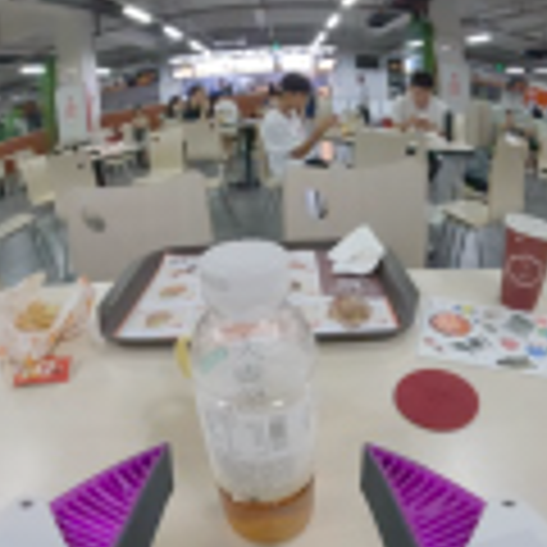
Prompt: how far away is the red coaster at pixel (435, 398) from the camera in this shot
[inches] No need to be exact. Return JSON.
Response: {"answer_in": 14}

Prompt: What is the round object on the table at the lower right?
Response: It is a flat, dark red disc that looks like a coaster.

Prompt: Depth order question: does the red cup at pixel (526, 262) come after point (189, 143) going away from the camera? Return JSON.
Response: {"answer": false}

Prompt: Compute the depth of point (453, 526) in camera coordinates. [inches] No need to be exact. Return JSON.
Response: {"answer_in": 3}

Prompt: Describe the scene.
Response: A gripper with purple-lined fingers is at a pale table in a busy indoor dining area. On the table are a plastic bottle, a serving tray with a printed paper liner, a cup, a flat disc and some food in a wrapper. People sit at other tables in the background.

Prompt: As seen in the photo, which lies farther from the camera: point (266, 257) or point (303, 25)? Return JSON.
Response: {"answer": "point (303, 25)"}

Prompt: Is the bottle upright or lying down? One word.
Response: Upright

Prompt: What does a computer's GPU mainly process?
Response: Graphics and parallel calculations

